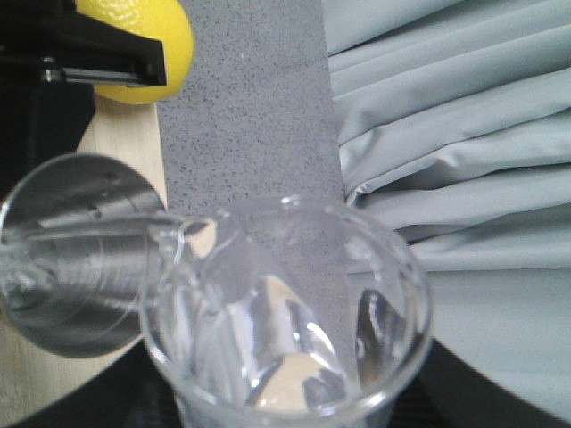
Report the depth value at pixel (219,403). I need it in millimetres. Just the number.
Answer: 98
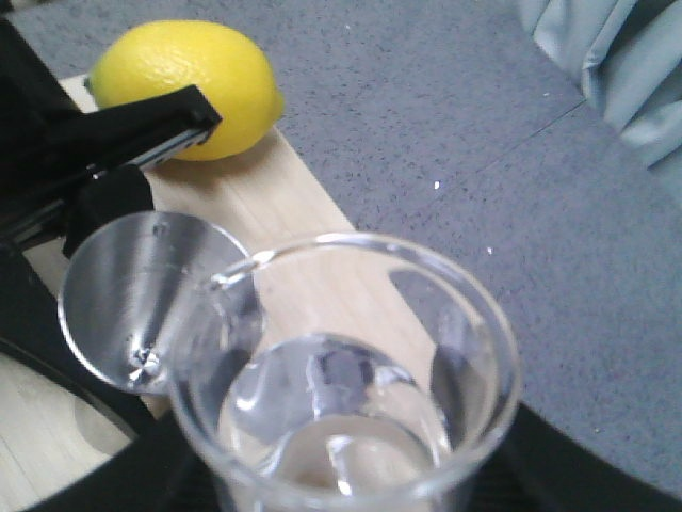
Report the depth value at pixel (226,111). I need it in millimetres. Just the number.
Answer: 239
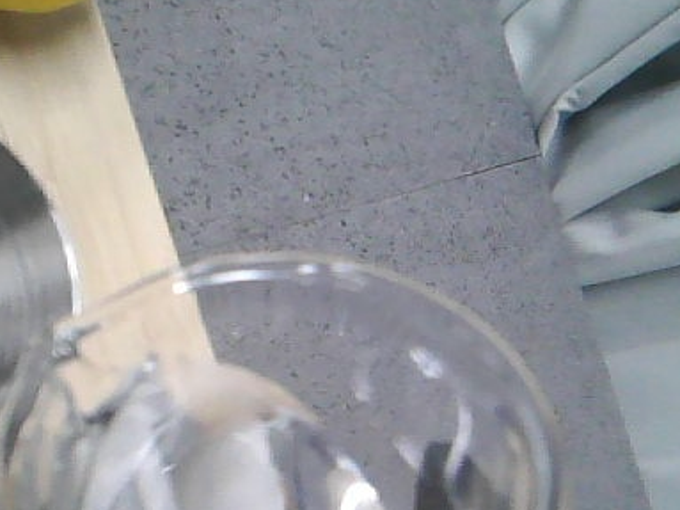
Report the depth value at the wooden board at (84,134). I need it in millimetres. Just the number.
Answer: 260
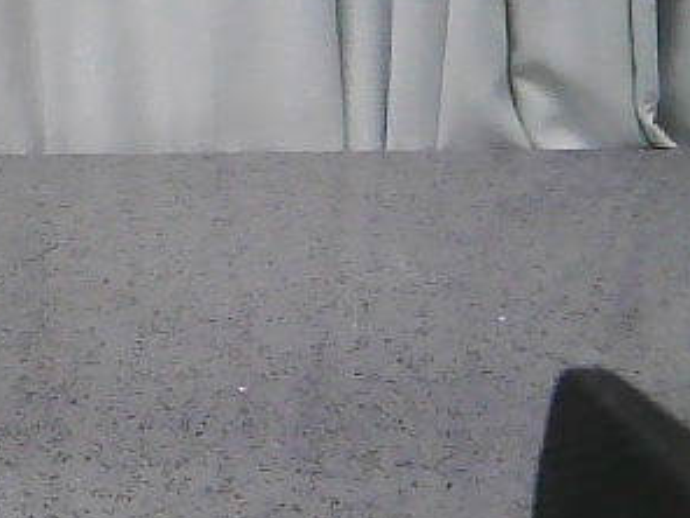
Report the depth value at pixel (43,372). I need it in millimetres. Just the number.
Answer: 521
